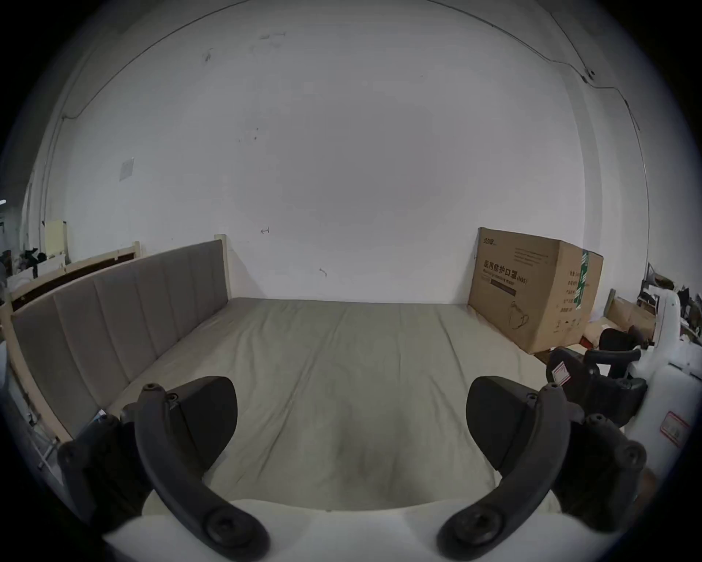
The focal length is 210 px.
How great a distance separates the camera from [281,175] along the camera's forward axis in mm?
981

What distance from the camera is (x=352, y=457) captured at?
0.325 metres

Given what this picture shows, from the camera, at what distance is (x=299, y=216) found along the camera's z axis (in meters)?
1.050

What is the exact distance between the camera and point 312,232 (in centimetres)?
107.5

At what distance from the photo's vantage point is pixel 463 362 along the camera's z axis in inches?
25.10

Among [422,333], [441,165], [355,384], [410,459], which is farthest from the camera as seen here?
[441,165]

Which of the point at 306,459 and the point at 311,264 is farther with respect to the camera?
the point at 311,264

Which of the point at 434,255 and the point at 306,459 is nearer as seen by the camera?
the point at 306,459

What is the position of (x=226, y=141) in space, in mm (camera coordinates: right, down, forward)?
(-734, -829, 896)

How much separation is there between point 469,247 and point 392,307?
59.4 cm

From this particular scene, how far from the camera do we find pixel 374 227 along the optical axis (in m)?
1.072

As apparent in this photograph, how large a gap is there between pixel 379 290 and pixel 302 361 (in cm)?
65.5

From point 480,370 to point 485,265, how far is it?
69.1 cm

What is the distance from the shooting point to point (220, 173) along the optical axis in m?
0.955

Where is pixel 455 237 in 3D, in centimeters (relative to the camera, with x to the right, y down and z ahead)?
(60.3, -25.6, 109.1)

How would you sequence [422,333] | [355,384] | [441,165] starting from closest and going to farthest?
[355,384] → [422,333] → [441,165]

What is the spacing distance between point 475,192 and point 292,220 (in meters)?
1.058

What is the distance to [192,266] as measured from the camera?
0.757 metres

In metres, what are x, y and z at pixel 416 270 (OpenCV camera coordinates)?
(0.370, -0.063, 1.144)

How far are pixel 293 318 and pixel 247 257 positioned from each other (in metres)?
0.486

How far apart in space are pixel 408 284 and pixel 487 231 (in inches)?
22.38

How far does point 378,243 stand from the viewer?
1097mm

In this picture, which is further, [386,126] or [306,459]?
[386,126]
